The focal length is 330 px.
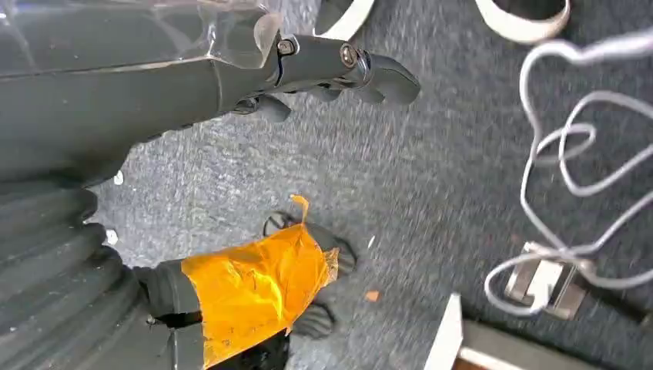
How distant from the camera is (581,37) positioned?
0.517m

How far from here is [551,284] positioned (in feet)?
1.951

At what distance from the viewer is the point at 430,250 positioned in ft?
2.213

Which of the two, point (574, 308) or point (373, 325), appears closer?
point (574, 308)

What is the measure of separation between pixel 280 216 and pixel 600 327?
25.96 inches

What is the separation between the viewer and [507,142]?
58.4 centimetres

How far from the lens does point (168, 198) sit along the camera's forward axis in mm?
926

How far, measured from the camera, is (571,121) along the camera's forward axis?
53.9 cm

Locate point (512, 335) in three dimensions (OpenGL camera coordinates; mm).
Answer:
(353, -291, -638)

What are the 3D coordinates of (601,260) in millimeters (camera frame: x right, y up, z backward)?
(468, -129, -565)

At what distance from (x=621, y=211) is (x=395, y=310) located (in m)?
0.453

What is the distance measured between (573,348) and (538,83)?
0.490 m

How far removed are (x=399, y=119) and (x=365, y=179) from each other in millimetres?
141

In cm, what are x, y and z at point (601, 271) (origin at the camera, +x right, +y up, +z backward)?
(46.9, -14.8, -56.7)

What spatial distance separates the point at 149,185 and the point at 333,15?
704 millimetres

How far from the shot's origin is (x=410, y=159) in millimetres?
654

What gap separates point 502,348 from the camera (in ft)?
1.920

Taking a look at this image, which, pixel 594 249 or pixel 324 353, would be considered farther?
pixel 324 353

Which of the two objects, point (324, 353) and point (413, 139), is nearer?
point (413, 139)

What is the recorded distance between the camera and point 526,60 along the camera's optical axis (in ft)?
1.804

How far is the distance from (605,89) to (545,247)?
27.8 centimetres
